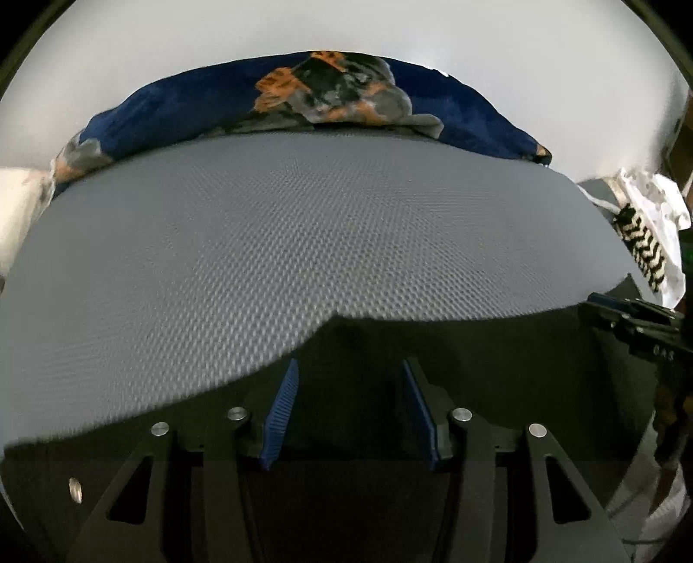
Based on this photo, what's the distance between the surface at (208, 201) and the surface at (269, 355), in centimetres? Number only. 17
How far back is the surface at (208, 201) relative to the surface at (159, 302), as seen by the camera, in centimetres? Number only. 6
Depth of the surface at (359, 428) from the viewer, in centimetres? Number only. 12
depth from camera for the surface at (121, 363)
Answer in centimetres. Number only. 13
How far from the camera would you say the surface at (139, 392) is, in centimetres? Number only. 12
